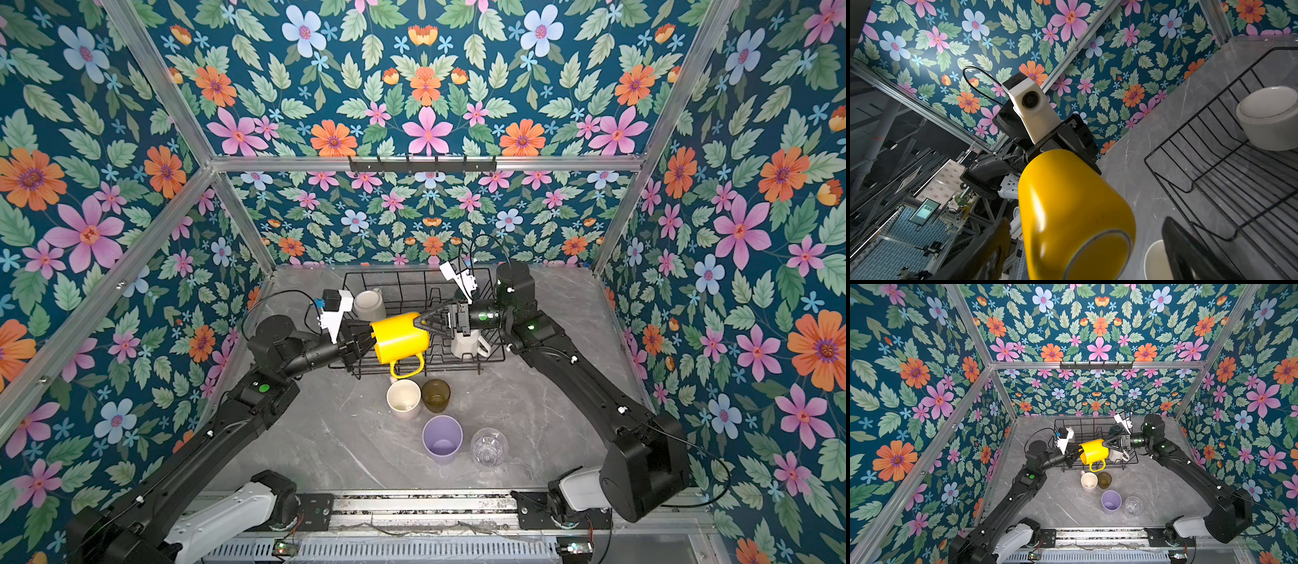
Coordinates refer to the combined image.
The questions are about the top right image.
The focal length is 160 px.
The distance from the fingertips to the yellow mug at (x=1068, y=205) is 1.3 cm.
